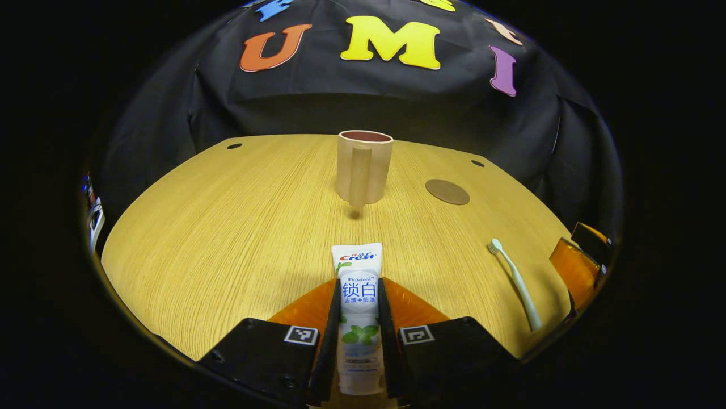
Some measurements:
[INFO] dist point (x=506, y=202) to the white toothpaste tube seen at (x=359, y=295): 0.385 m
[INFO] estimated 3D distance, point (x=211, y=211) to the desktop seen at (x=226, y=228): 0.062 m
[INFO] round brown coaster in frame: yes
[INFO] depth at the beige cup: 0.190 m
